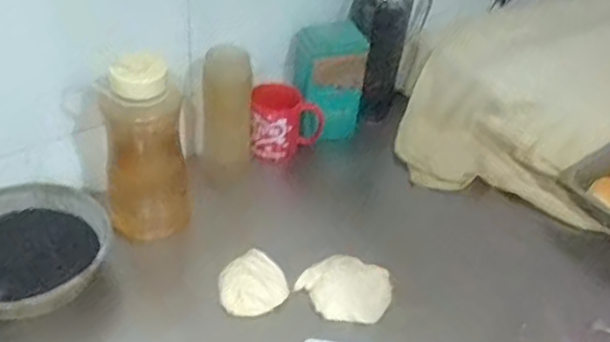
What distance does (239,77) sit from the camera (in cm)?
79.8

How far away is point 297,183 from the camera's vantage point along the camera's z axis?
94.4 cm

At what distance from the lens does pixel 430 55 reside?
37.45 inches

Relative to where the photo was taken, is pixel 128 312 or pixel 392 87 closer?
pixel 128 312

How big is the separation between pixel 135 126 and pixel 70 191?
142 millimetres

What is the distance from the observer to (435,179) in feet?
2.999

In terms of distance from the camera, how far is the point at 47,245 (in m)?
0.763

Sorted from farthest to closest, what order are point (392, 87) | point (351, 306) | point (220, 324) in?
point (392, 87) > point (220, 324) > point (351, 306)

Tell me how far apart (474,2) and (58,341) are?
80.0cm

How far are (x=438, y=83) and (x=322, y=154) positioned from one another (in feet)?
0.668

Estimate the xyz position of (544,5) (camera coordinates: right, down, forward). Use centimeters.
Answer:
(38.6, -26.7, 102.8)

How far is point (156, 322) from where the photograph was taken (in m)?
0.818

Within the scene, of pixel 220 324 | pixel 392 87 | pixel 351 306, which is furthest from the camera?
pixel 392 87

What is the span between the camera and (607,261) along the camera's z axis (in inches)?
33.45

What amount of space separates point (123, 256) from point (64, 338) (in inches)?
4.75

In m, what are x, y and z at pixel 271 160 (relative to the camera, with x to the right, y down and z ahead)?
(-0.049, -0.016, 0.929)

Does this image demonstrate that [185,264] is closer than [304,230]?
Yes

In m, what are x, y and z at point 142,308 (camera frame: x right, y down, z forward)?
(-0.207, 0.176, 0.815)

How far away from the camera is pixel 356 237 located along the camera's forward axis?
97.8cm

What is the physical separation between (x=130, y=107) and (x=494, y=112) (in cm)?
51.2

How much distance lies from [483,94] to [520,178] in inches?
5.18

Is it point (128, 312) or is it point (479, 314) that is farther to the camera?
point (479, 314)

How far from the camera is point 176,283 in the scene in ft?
2.753
